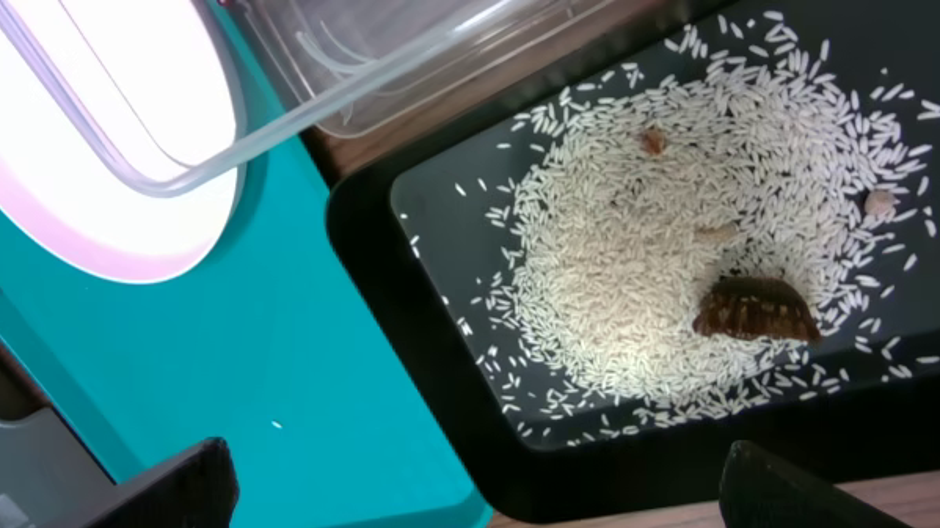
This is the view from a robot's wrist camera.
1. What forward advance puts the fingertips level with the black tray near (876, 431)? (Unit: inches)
3.7
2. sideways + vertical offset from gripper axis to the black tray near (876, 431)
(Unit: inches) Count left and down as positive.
[-6.5, 2.8]
